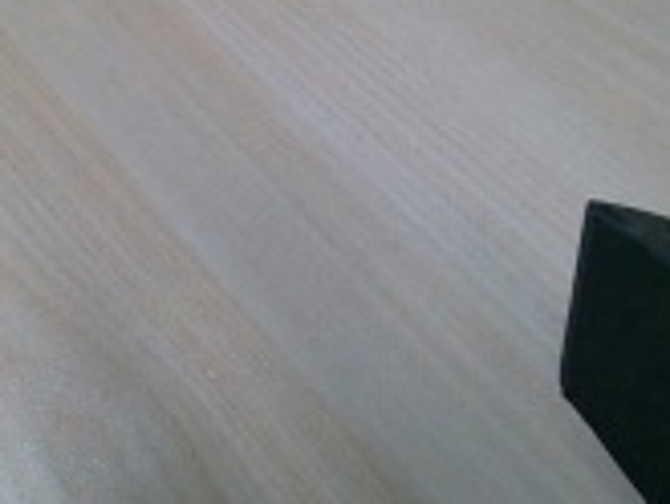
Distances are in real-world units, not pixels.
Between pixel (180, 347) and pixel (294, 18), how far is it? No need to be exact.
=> About 3 inches apart.
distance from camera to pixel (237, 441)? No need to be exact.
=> Maybe 5 inches.
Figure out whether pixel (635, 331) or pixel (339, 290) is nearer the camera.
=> Pixel (635, 331) is in front.
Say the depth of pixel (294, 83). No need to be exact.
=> Somewhere near 7 inches.
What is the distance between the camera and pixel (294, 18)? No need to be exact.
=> Maybe 7 inches.
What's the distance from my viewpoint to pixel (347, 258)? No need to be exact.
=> 6 inches from the camera.
